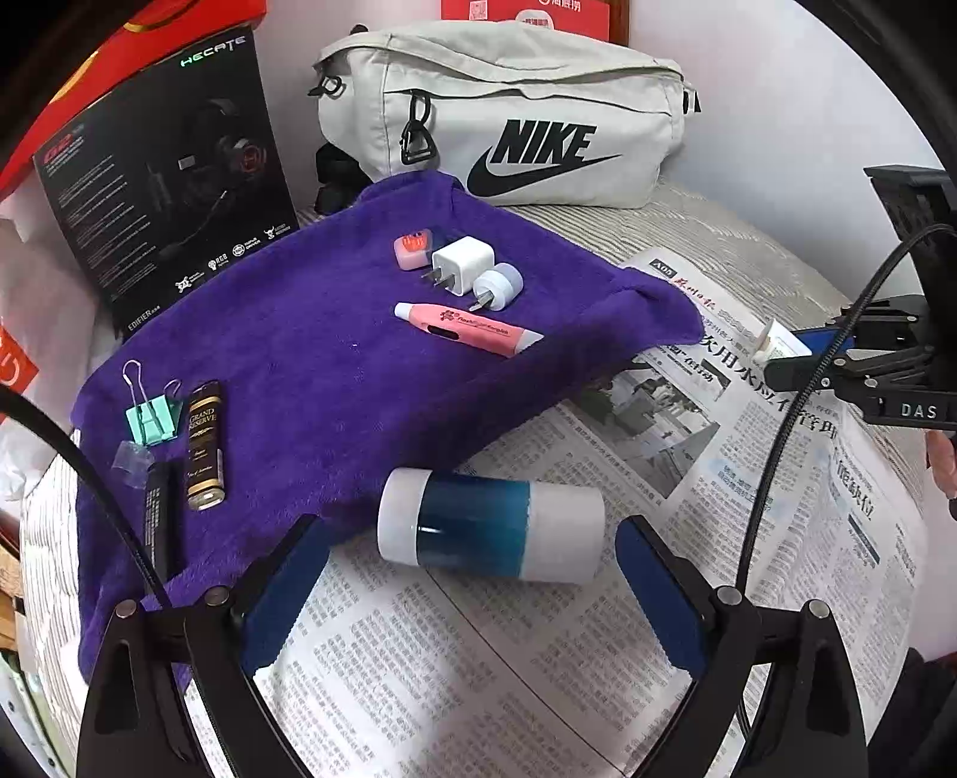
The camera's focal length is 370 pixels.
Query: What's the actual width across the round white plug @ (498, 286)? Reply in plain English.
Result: Roughly 2.2 cm.
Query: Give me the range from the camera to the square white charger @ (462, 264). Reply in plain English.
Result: Close to 20.1 cm.
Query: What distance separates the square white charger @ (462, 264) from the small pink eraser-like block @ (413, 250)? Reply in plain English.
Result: Just about 4.7 cm.
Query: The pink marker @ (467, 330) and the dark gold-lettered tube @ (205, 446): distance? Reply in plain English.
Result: Estimated: 15.3 cm.
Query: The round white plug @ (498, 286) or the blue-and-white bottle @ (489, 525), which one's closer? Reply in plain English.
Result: Closer: the blue-and-white bottle
